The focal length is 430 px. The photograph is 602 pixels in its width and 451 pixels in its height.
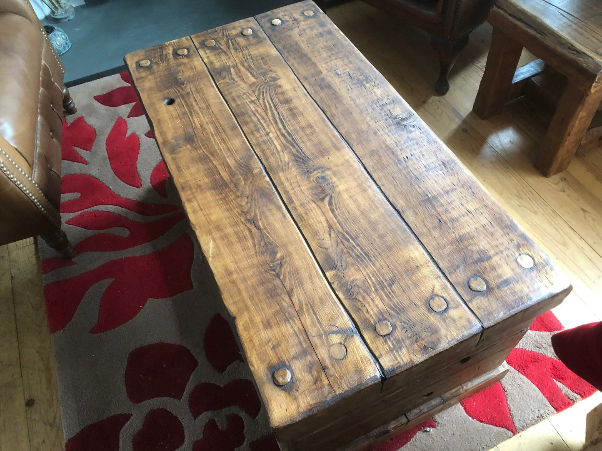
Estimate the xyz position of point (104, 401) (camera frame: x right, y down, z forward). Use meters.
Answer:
(-0.50, 0.44, 1.09)

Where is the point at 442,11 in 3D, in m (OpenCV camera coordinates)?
(0.51, -0.76, 1.54)

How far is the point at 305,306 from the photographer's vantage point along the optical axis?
710 millimetres

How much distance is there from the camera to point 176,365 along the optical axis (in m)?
1.14

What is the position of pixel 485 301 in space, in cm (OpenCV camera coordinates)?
(30, 12, 69)

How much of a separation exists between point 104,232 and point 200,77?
0.64 meters

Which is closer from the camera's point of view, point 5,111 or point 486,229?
point 486,229

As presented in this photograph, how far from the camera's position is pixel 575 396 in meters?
1.02

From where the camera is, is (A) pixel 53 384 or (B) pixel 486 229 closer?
(B) pixel 486 229

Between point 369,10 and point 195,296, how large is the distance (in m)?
1.68

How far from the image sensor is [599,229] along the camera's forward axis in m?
1.31

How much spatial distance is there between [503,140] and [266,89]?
3.16 ft

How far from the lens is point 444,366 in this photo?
762 millimetres

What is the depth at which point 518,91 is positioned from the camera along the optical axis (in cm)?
164

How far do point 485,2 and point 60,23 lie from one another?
202 centimetres

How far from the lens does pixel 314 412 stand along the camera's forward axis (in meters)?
0.62

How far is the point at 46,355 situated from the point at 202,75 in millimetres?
861

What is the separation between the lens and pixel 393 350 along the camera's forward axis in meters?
0.66

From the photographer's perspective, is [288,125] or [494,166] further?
[494,166]

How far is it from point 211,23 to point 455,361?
1.98 m

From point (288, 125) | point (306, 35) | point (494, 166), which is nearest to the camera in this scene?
point (288, 125)

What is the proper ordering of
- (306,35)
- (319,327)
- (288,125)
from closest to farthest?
(319,327) < (288,125) < (306,35)

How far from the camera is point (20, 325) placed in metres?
1.24
